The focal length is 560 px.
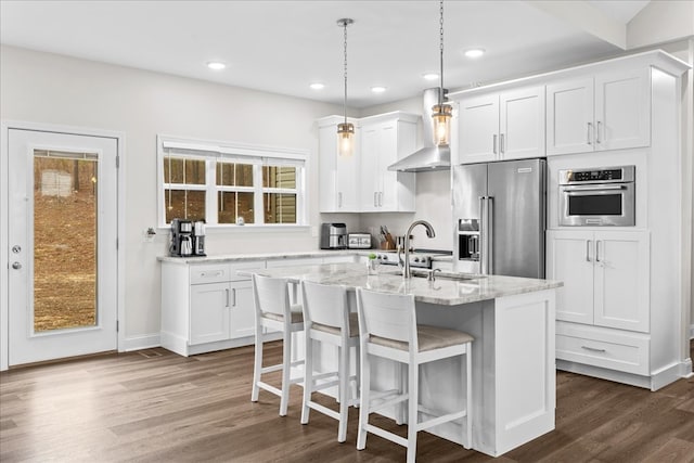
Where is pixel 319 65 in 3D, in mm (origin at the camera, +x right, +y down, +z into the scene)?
(-262, -1572, 5320)

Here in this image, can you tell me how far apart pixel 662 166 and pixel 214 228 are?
4166mm

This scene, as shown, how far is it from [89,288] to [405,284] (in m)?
3.30

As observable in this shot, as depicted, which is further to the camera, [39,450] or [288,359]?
[288,359]

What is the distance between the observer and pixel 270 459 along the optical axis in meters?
2.94

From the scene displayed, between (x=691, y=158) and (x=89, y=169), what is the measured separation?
5156mm

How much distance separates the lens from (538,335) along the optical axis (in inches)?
127

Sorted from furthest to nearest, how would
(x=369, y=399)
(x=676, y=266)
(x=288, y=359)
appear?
(x=676, y=266), (x=288, y=359), (x=369, y=399)

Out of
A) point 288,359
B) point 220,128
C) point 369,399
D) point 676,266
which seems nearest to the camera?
point 369,399

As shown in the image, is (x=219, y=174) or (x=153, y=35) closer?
(x=153, y=35)

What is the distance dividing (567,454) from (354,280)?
1519 mm

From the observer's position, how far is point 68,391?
161 inches

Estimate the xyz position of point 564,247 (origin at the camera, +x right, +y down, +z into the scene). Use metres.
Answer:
(1.79, 0.13, 4.62)

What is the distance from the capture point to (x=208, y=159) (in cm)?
592

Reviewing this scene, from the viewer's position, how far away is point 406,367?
11.0 feet

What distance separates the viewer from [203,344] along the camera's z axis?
5312 millimetres

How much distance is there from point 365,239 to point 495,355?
407 cm

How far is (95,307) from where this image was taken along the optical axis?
17.0 feet

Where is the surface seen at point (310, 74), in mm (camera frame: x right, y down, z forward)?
(-364, -1574, 5621)

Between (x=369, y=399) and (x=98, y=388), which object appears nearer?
(x=369, y=399)

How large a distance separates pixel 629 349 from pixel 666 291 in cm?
55

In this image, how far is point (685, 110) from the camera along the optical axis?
14.7 feet

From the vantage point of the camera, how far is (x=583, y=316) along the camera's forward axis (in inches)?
178
